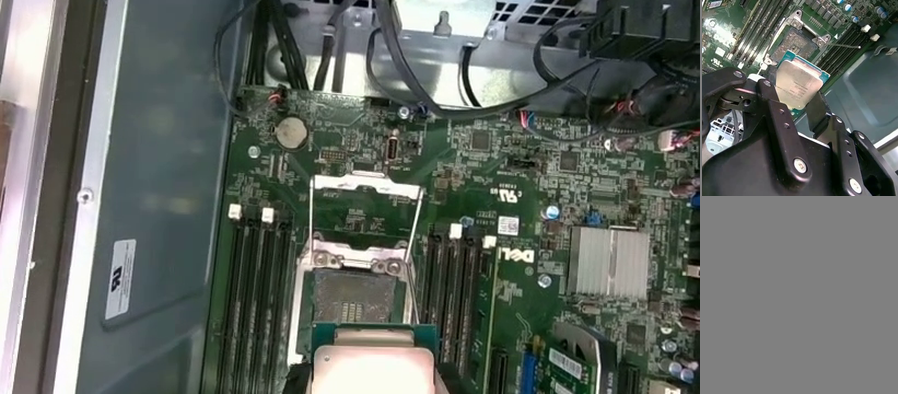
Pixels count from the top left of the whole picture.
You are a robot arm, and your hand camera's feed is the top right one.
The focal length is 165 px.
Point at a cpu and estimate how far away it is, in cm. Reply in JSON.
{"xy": [800, 82], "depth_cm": 14.5}
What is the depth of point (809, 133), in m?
0.28
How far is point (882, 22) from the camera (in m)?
0.23
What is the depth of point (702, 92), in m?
0.08
